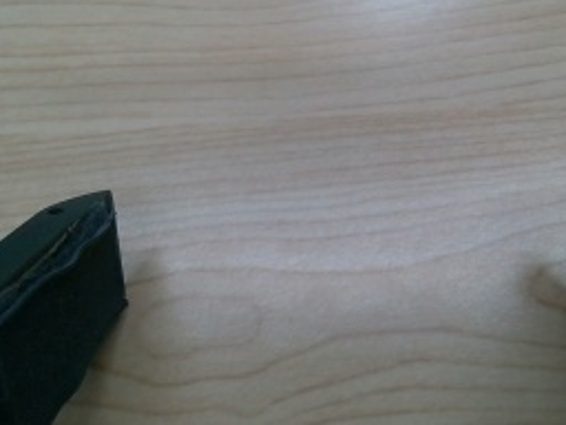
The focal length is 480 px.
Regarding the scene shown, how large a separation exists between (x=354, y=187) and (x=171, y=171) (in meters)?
0.042

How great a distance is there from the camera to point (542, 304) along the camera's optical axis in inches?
3.73

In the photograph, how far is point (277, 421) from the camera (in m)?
0.089

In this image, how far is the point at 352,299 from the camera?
0.319ft

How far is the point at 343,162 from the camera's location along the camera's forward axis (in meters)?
0.110

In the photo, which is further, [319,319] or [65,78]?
[65,78]

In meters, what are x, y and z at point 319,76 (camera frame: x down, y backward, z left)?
(-0.034, -0.120, -0.009)

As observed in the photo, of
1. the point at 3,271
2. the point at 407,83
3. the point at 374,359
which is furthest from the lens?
the point at 407,83

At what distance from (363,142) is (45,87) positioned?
0.082 m

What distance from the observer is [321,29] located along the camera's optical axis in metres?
0.126

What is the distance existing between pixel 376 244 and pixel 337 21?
0.209 ft

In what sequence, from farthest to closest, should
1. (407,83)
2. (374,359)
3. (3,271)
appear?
(407,83), (374,359), (3,271)

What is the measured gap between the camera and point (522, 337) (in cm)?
9.2

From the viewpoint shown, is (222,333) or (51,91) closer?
(222,333)

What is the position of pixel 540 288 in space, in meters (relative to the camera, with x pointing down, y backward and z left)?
(0.016, -0.096, -0.053)

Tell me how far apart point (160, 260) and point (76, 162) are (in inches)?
1.30

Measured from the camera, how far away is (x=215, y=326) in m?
0.097

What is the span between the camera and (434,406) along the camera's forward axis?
0.088 m

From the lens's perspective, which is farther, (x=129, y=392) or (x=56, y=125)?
(x=56, y=125)

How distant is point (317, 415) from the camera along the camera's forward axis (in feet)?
0.292

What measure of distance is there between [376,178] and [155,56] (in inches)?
2.59

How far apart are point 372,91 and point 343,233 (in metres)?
0.038

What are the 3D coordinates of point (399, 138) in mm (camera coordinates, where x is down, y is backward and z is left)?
(-17, -112, -27)
